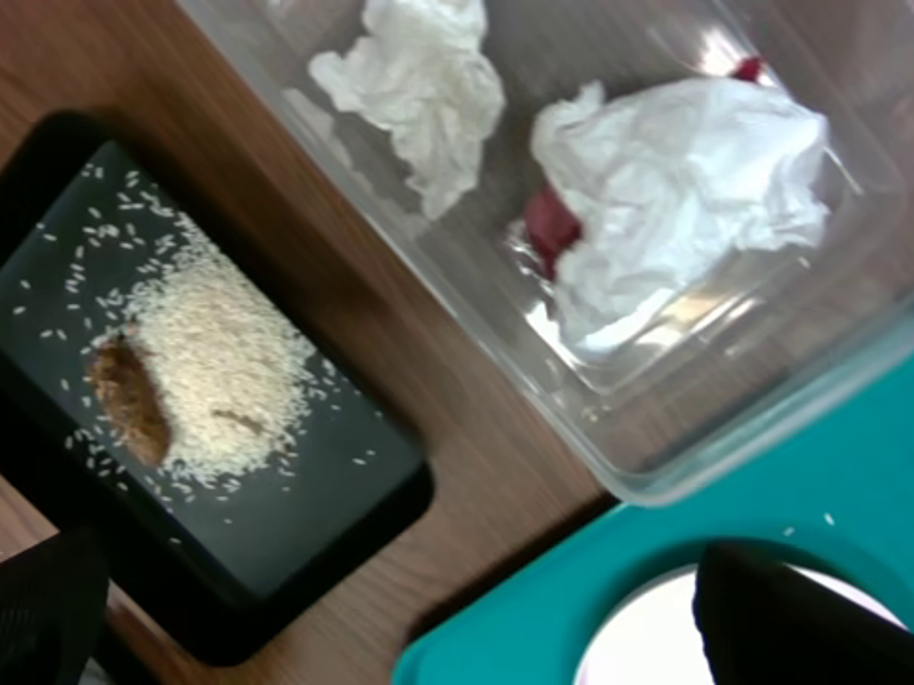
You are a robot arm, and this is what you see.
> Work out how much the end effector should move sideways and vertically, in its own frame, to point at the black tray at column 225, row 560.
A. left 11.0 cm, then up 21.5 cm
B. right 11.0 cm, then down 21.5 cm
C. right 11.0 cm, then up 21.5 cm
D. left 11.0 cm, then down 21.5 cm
D
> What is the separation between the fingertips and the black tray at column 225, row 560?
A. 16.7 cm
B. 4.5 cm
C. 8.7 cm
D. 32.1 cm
D
